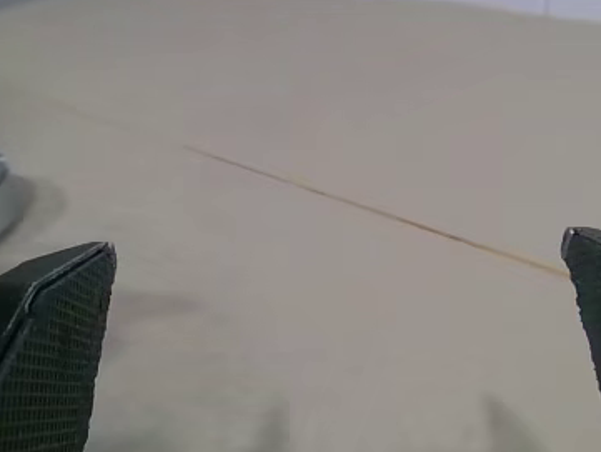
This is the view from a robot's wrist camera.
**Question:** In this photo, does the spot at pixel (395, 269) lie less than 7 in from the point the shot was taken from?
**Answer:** nope

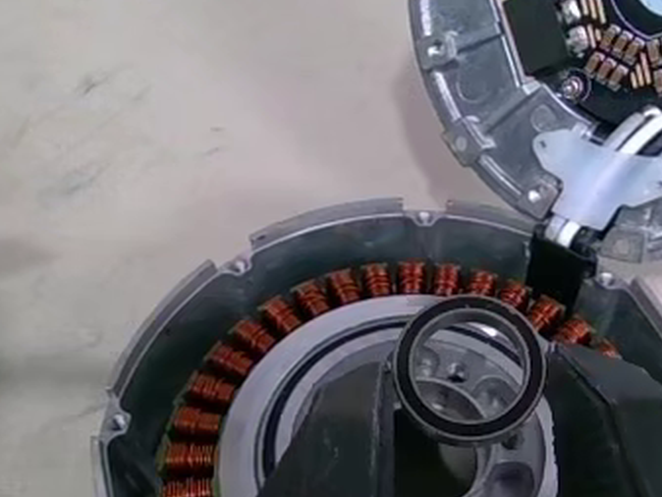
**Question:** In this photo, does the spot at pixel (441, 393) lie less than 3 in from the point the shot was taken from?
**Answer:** nope

